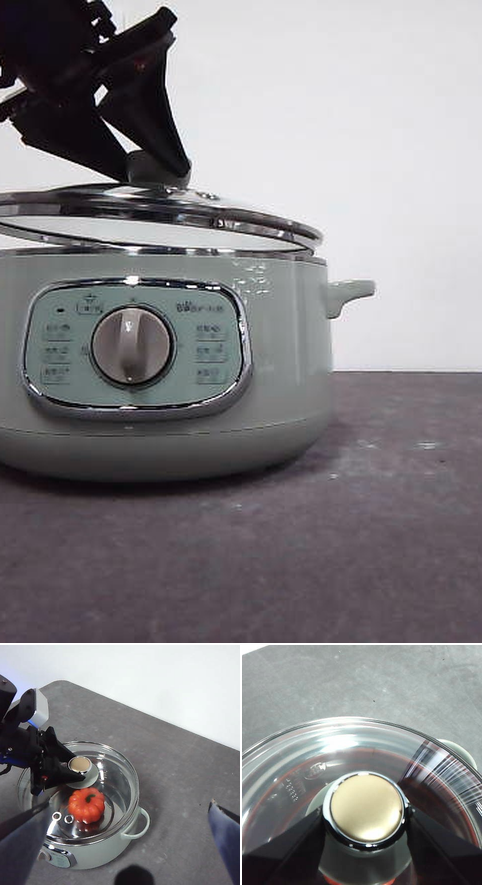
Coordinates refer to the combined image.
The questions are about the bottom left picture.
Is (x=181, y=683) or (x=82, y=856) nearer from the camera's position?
(x=82, y=856)

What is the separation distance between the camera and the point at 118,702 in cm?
94.6

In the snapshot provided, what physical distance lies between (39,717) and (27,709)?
23mm

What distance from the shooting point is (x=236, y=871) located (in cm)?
10.1

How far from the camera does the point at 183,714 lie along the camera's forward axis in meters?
0.81

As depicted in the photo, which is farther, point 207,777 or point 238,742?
point 238,742

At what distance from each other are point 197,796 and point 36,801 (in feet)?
1.39

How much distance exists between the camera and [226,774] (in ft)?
2.26

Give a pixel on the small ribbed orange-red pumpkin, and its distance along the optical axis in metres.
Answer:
[86, 804], 0.483 metres

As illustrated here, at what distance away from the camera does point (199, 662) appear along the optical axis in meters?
0.66

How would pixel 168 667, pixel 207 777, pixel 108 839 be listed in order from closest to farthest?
pixel 108 839 → pixel 207 777 → pixel 168 667

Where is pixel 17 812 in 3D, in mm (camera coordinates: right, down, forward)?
(-258, 120, 587)

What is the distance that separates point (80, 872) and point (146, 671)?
2.157 feet

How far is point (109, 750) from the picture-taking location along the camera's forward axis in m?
0.54

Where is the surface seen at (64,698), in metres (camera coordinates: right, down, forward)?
(-0.229, -0.277, 0.949)

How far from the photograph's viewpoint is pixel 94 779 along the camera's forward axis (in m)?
0.46

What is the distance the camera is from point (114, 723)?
0.85 meters

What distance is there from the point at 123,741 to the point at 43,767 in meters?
0.42
